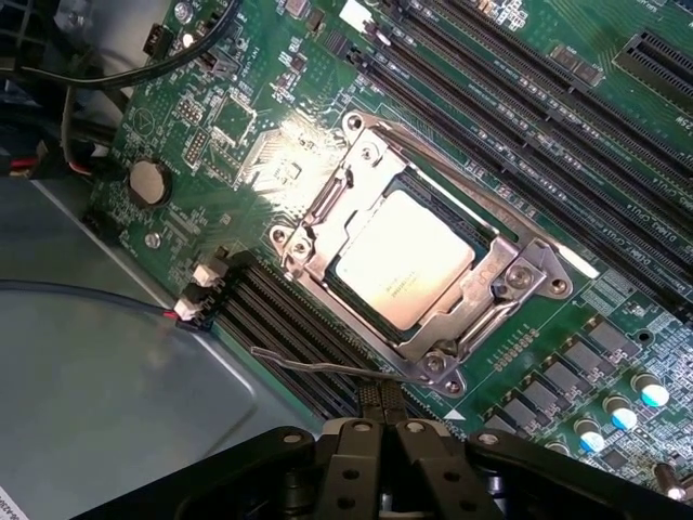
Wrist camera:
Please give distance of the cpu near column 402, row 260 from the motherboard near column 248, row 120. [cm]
8.7 centimetres
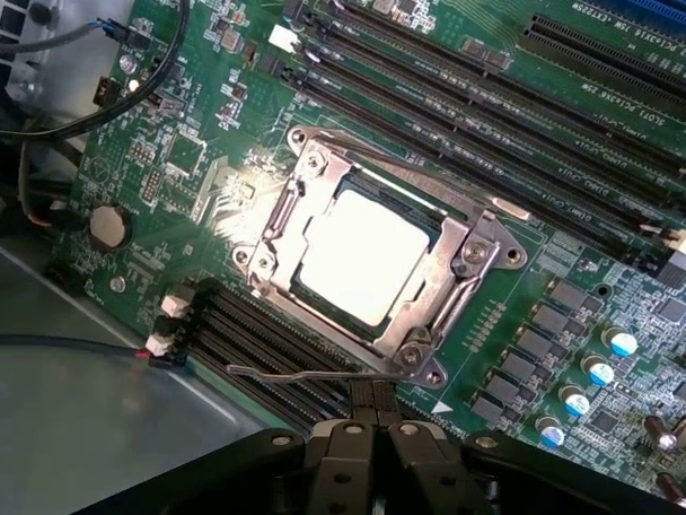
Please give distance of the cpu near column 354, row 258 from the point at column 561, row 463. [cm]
9.8 centimetres
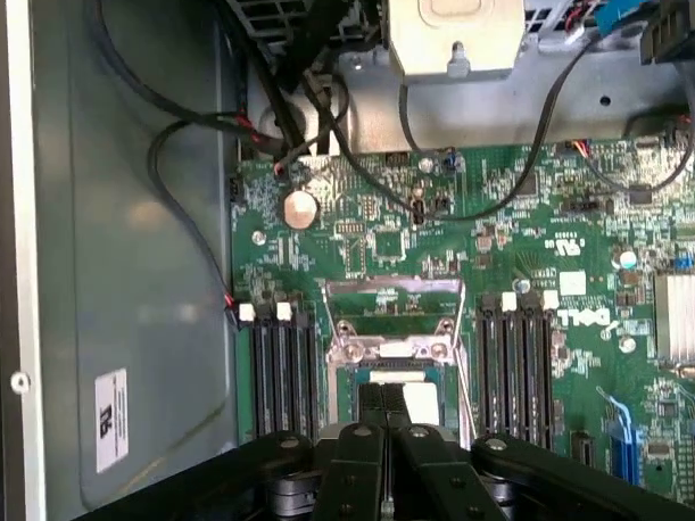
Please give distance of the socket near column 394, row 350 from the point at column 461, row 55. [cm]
14.8 centimetres
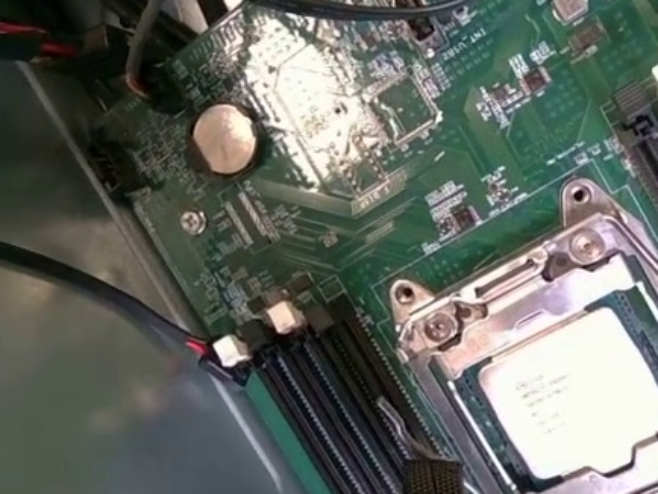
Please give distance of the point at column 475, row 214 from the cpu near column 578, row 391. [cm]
5.5 centimetres
